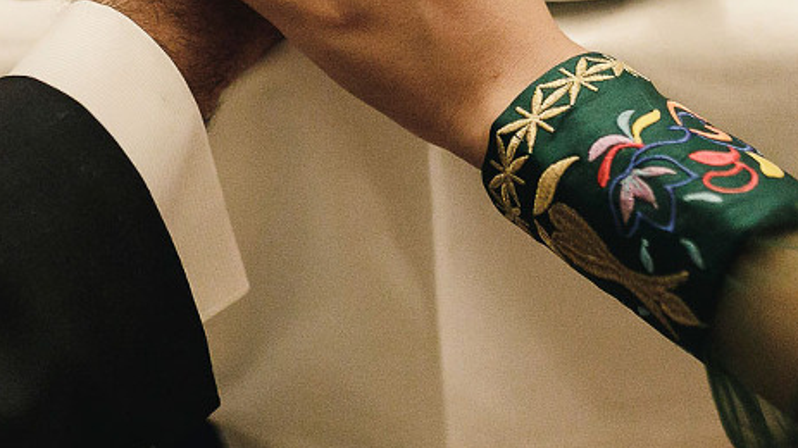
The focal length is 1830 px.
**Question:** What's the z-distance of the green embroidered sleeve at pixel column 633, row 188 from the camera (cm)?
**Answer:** roughly 63.1 cm

